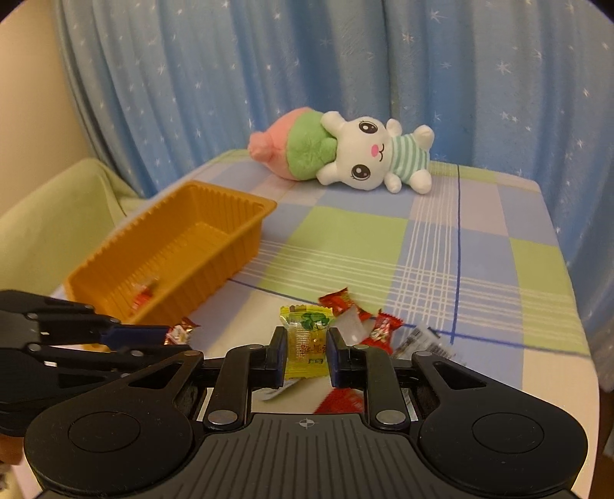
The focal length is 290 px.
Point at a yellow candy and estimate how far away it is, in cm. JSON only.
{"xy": [306, 339], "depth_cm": 13.8}
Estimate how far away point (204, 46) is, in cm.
59.9
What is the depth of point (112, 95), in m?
0.894
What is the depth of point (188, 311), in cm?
30.4
